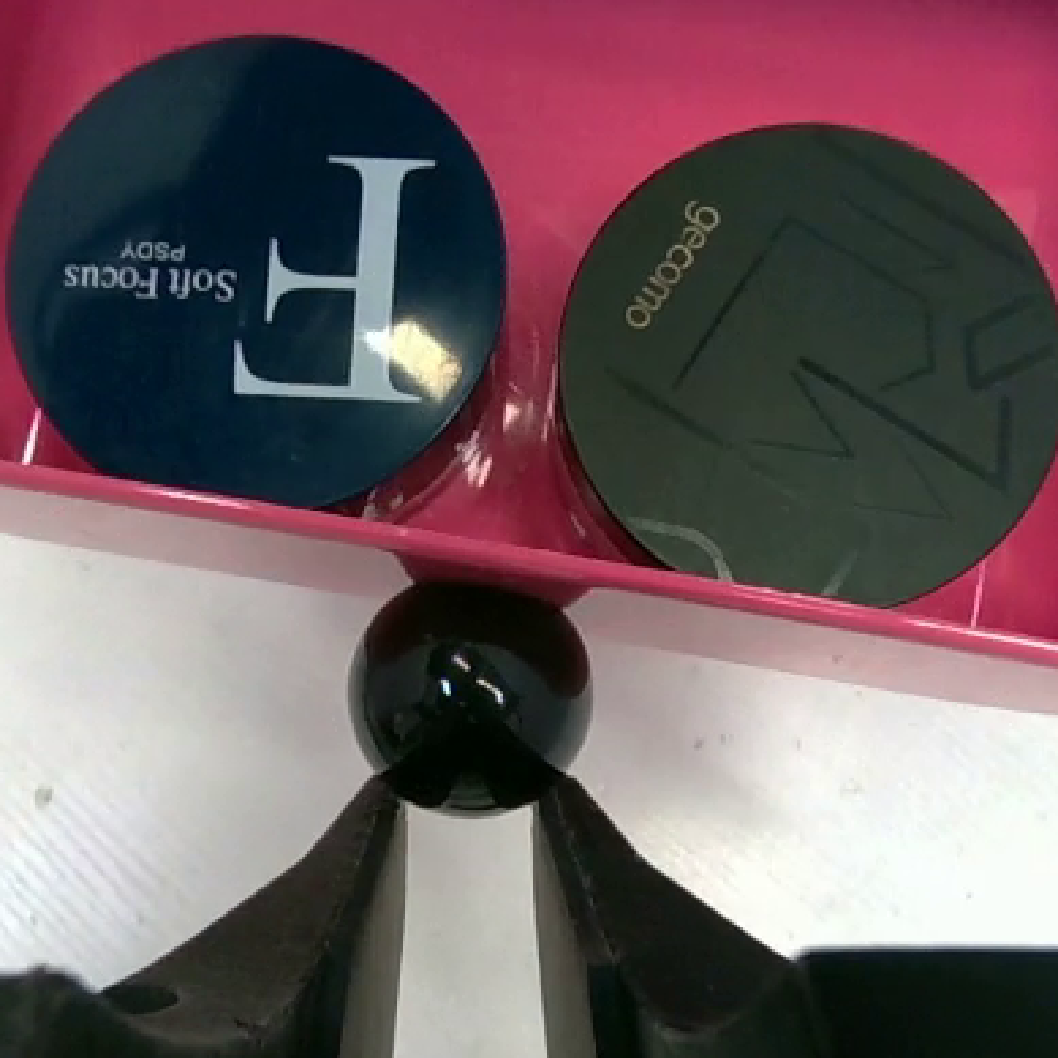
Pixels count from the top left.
Straight-line distance, the black round compact at pixel (817, 365) to the blue round compact at pixel (259, 270): 68 mm.
A grasp on the blue round compact at pixel (259, 270) requires a jaw opening of about 59 mm.
The camera is separated from the black round compact at pixel (817, 365) by 129 mm.
The range from the camera to the blue round compact at pixel (259, 270) is 126 mm.
